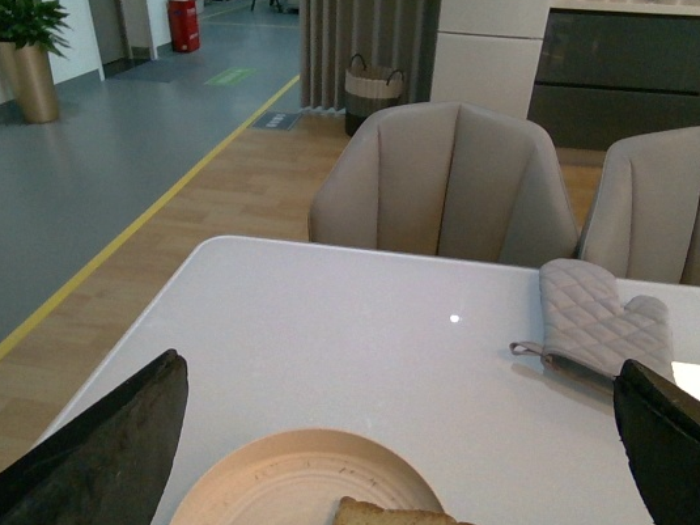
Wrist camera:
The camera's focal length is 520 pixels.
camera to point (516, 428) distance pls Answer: Looks like 0.530 m.
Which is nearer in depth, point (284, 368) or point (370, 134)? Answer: That's point (284, 368).
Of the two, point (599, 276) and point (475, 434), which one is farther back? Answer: It's point (599, 276).
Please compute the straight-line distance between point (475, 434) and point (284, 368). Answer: Approximately 0.223 m.
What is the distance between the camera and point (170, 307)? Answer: It's about 0.703 m away.
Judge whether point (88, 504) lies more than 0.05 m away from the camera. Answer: Yes
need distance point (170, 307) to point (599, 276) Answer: Close to 0.591 m.
